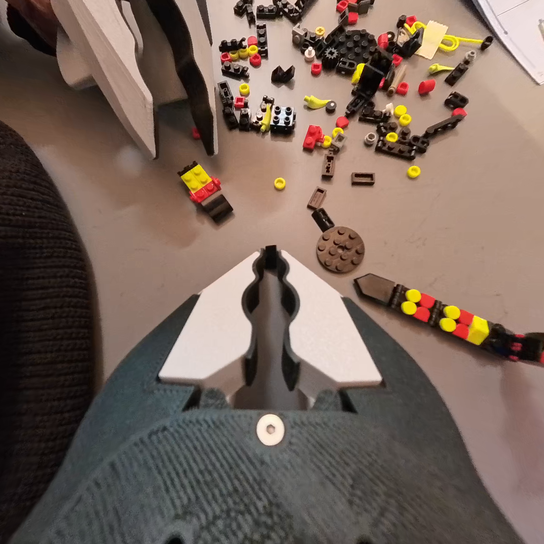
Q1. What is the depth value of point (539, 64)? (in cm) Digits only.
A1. 17.4

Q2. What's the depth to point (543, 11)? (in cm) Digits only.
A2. 18.0

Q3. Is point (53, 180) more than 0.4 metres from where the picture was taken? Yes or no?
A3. No

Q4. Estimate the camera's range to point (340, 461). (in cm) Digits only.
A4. 4.5

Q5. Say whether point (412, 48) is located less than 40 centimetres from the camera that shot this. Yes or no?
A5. Yes

